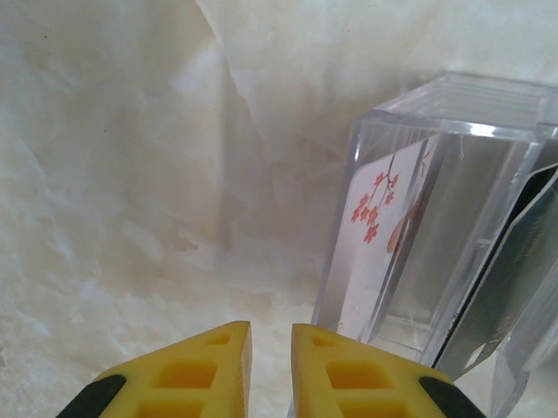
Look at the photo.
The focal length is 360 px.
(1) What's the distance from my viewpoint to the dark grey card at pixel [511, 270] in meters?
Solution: About 0.098 m
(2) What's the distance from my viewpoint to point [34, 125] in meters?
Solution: About 0.163 m
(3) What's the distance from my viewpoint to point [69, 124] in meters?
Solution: About 0.158 m
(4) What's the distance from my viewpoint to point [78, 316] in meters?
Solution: About 0.228 m
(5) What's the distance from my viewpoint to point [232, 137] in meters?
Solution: About 0.142 m
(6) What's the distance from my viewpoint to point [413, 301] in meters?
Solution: About 0.155 m
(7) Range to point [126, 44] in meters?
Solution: About 0.134 m
